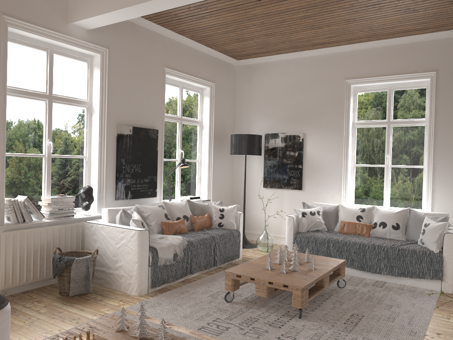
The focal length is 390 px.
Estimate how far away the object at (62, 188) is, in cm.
417.9
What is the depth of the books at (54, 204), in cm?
416.5
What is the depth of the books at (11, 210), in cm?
374.3
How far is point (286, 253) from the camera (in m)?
4.074
